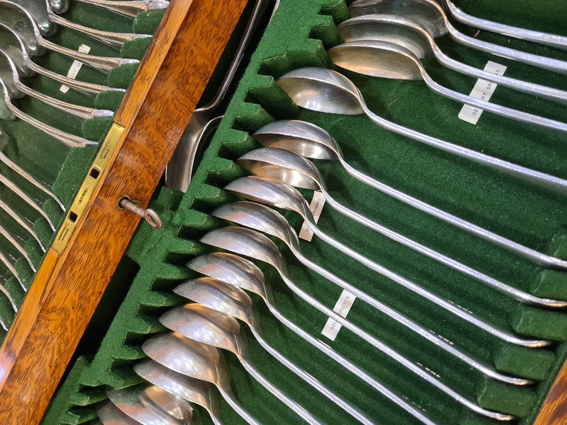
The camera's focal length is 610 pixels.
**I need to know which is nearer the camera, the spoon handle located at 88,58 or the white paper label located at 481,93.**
white paper label

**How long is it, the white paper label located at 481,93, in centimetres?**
3.2

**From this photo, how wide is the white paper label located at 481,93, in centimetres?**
1.0

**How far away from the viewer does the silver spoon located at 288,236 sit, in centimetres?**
31.7

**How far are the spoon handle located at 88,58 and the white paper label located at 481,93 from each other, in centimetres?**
24.5

